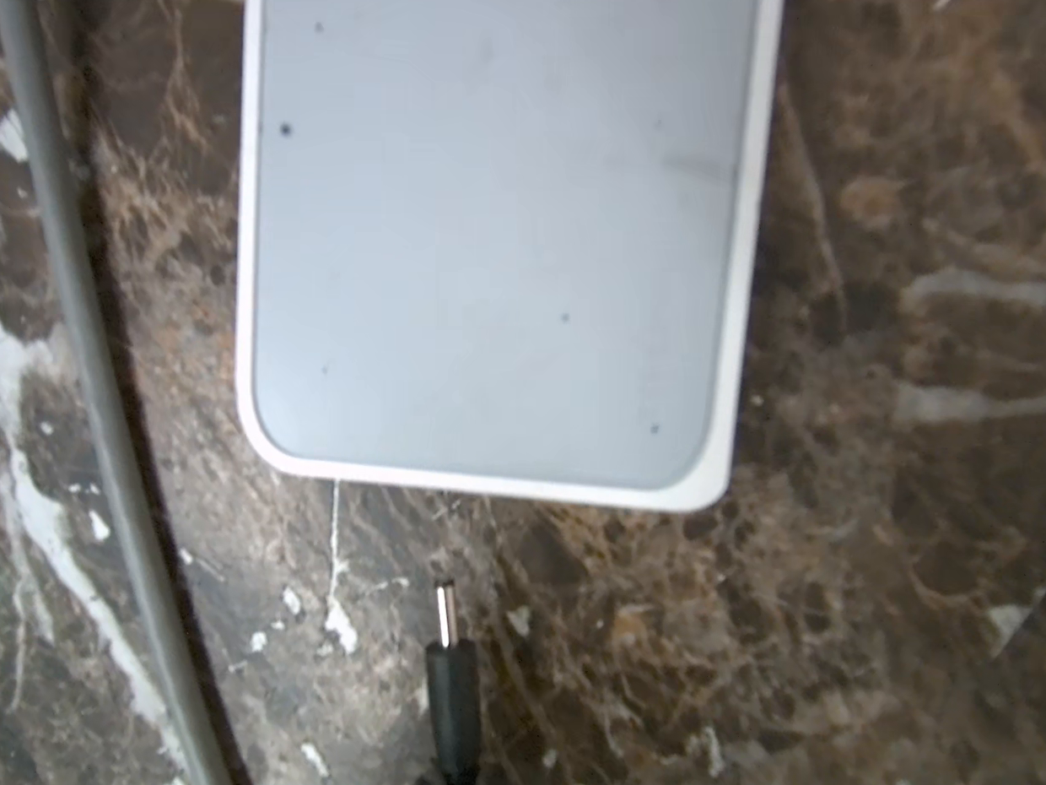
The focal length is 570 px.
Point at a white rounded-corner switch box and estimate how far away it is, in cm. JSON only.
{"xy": [504, 138], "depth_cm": 7.7}
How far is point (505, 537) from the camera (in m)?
0.102
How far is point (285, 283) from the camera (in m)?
0.083
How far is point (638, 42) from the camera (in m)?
0.073
